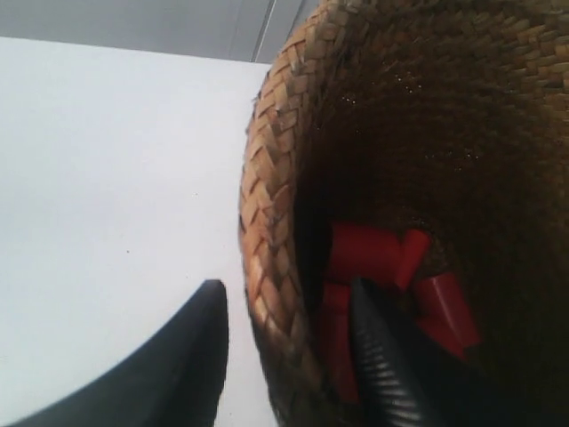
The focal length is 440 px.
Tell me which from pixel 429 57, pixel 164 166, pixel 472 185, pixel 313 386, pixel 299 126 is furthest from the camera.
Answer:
pixel 164 166

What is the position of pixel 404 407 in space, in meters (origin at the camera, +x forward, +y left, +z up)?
(0.072, -0.020, -0.035)

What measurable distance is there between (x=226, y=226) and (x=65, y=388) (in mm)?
156

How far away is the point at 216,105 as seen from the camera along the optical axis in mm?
416

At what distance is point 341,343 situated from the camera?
31.9cm

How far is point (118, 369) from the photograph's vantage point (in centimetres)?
7.6

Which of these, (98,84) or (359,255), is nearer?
(359,255)

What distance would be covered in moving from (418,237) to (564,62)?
0.178 m

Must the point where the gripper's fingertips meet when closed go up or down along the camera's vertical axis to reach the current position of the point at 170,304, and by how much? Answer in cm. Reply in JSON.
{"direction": "down", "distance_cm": 4.9}

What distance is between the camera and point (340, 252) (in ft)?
1.058

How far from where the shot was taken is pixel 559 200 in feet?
0.925

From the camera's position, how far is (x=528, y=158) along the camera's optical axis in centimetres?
27.9

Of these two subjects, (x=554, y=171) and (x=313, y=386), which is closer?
(x=313, y=386)

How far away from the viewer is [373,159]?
30.4cm

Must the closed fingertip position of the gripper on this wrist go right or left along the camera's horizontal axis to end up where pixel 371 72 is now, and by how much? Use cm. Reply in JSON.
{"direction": "right", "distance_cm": 3.9}

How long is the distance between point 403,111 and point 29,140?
28.5 centimetres

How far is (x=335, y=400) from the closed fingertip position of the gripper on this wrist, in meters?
0.027

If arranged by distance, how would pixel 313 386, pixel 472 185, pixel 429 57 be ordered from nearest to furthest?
pixel 313 386 < pixel 429 57 < pixel 472 185

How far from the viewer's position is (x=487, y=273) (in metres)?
0.346

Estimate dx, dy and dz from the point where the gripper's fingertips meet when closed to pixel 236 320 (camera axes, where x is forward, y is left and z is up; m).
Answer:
(0.211, 0.037, -0.064)

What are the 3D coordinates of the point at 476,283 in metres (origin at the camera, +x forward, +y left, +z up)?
(0.356, -0.155, -0.072)

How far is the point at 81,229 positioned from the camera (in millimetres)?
329

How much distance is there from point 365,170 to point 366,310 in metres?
0.226

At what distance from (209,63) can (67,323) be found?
267 mm

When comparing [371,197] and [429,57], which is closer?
[429,57]

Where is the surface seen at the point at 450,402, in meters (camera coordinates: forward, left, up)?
(0.064, -0.024, -0.030)

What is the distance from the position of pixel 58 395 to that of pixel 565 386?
0.319 m
